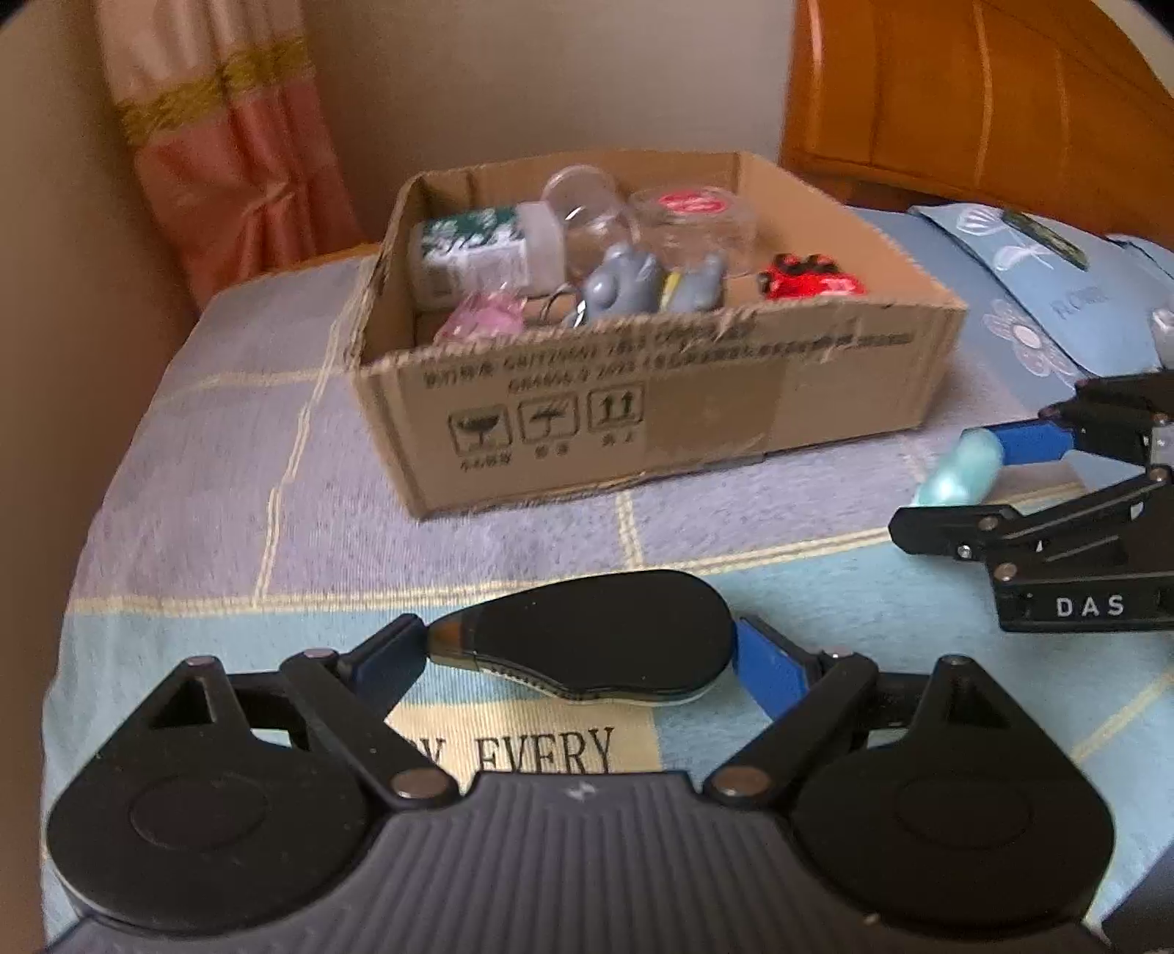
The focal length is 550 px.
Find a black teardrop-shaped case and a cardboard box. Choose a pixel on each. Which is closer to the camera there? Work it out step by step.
Black teardrop-shaped case: pixel (650, 634), depth ≈ 13.9 cm
Cardboard box: pixel (548, 412), depth ≈ 18.7 cm
Comparison: 13.9 < 18.7
Closer to the camera: black teardrop-shaped case
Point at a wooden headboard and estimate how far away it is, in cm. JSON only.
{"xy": [923, 97], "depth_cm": 55.6}
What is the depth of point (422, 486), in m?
0.20
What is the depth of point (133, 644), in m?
0.17
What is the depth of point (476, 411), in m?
0.18
